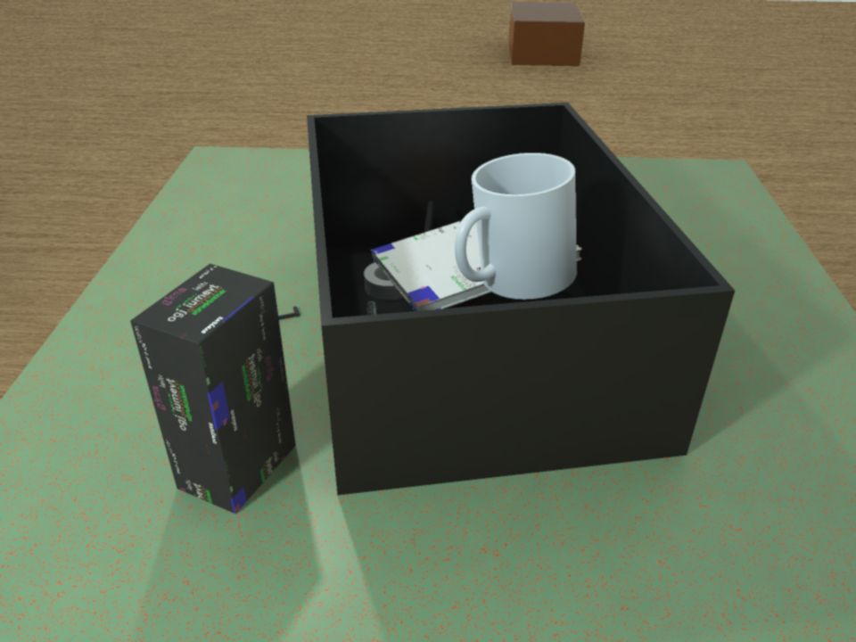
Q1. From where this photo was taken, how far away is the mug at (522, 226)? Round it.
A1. 0.61m, roughly.

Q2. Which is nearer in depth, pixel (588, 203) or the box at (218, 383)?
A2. The box at (218, 383), I think.

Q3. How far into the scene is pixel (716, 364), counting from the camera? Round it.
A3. Its depth is about 0.75m.

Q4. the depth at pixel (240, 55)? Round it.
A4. Its depth is about 3.77m.

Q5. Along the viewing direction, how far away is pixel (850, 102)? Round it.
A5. Its depth is about 3.27m.

